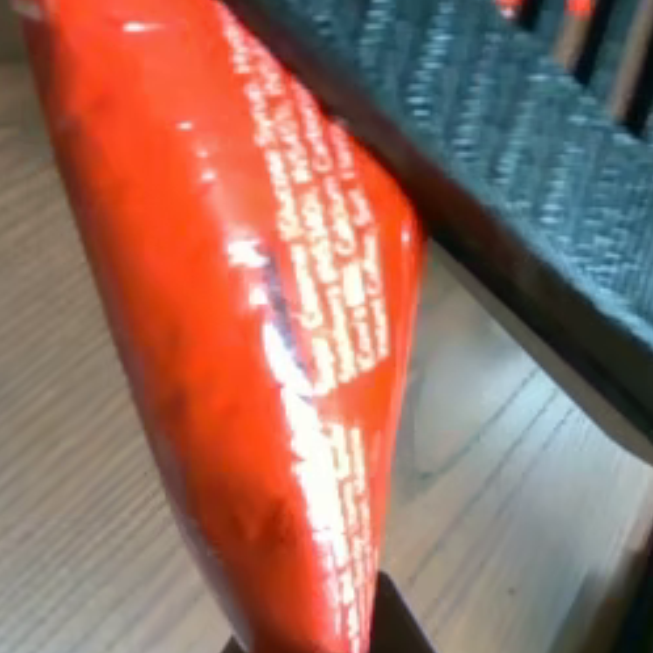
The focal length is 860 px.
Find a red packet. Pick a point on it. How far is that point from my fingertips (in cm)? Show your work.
Where the fingertips would meet: pixel (311, 617), depth ≈ 9.5 cm
Red packet: pixel (250, 234), depth ≈ 5.5 cm
Forward = object depth - fingertip depth = 5.5 - 9.5 = -4.0 cm
Right of the fingertips ≈ -0.3 cm
Down from the fingertips ≈ -3.9 cm
Total distance = √(forward² + right² + down²) = √((-4.0)² + (-0.3)² + (-3.9)²) = 5.6 cm
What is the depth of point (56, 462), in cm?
28.0
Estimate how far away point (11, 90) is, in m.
0.293
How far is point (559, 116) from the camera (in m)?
0.050
